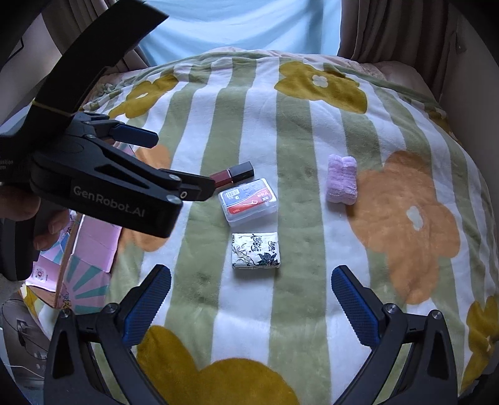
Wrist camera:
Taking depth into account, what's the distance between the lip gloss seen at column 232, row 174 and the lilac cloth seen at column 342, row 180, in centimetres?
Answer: 17.8 centimetres
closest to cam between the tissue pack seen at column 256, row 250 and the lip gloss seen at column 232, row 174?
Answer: the tissue pack
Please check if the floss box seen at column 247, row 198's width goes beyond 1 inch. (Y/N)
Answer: Y
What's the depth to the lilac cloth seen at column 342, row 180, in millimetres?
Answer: 268 millimetres
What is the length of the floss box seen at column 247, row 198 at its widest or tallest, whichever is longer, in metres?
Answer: 0.078 metres
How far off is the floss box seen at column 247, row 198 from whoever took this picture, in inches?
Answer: 10.9 inches
